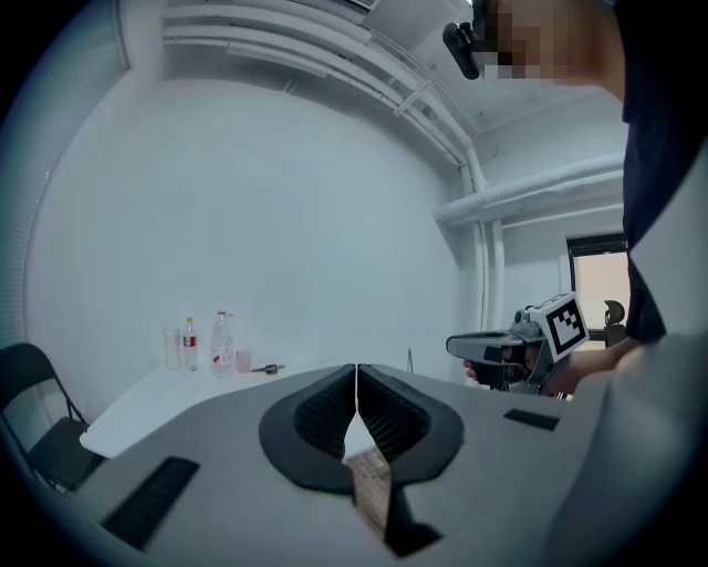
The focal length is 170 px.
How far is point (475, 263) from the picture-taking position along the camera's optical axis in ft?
5.496

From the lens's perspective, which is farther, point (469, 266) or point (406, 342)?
point (469, 266)

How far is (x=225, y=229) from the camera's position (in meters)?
0.678

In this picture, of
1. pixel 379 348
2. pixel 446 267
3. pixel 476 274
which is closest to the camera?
pixel 379 348

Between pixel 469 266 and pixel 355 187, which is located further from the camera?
pixel 469 266

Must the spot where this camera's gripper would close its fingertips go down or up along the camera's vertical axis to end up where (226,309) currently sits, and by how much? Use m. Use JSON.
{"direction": "down", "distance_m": 0.075}

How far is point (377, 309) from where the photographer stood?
3.752ft

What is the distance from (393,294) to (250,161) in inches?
50.14

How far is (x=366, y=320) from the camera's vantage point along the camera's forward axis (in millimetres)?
1094

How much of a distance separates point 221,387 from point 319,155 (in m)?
1.392

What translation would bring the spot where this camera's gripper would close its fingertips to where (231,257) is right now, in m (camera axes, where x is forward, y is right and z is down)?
(0.587, -0.607, -0.175)

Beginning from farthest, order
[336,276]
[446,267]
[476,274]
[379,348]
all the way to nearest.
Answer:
[446,267]
[476,274]
[379,348]
[336,276]

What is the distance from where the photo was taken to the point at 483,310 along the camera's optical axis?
1.366m

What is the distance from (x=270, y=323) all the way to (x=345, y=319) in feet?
1.436

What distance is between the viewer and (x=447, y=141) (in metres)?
1.293

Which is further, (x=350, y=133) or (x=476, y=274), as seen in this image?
(x=476, y=274)

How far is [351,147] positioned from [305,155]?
41.0 centimetres

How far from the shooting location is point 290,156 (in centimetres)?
85.4

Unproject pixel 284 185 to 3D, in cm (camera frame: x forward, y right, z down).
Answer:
(84.1, -40.7, -56.0)

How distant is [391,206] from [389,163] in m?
0.459

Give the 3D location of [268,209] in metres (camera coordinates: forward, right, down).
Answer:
(0.794, -0.466, -0.390)

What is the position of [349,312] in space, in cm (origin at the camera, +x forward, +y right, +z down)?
(102.6, -4.0, 18.9)

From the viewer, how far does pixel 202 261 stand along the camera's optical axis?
0.621m

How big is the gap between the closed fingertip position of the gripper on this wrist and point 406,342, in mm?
1325

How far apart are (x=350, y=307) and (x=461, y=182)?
1998mm

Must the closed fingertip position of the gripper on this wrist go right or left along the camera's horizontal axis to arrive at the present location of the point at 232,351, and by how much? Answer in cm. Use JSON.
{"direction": "left", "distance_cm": 58.2}

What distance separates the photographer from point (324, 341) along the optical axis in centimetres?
93.4
